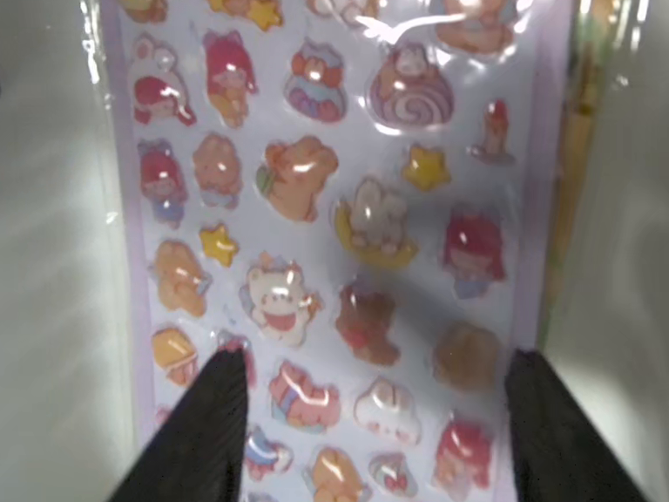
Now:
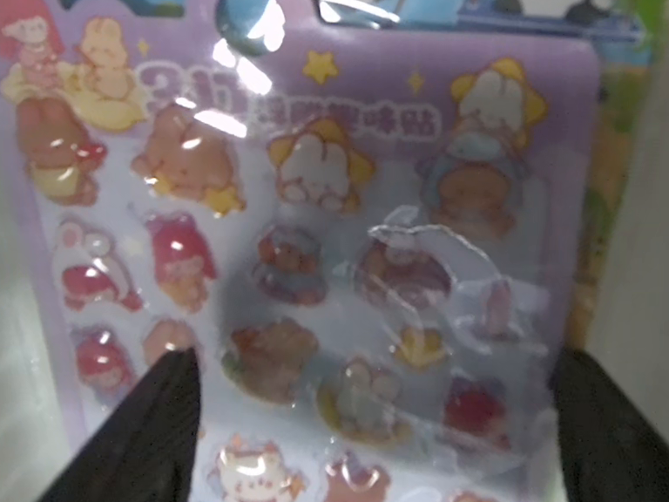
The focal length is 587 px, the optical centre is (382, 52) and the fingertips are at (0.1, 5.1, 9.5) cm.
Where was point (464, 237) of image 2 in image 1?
[466, 51]
